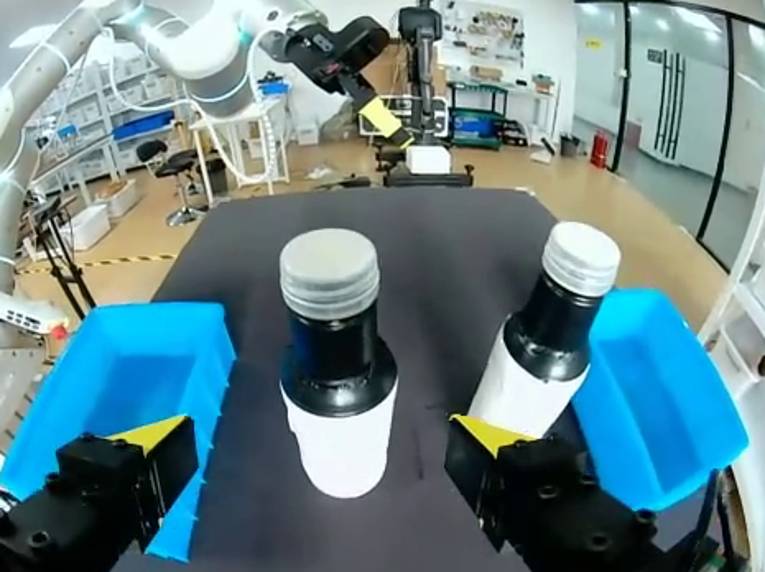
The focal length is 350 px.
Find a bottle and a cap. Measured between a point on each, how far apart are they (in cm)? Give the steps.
Bottle: pixel (540, 355), depth ≈ 16.0 cm
Cap: pixel (328, 265), depth ≈ 12.9 cm
Offset in the image plane ≈ 11.8 cm
Depth offset = 16.0 - 12.9 = 3.1 cm
Straight-line distance = √(offset in the image plane² + depth offset²) = √(11.8² + 3.1²) = 12.2 cm
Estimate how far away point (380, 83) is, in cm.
323.8
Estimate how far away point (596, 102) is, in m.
3.018
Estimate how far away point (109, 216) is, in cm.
258.5
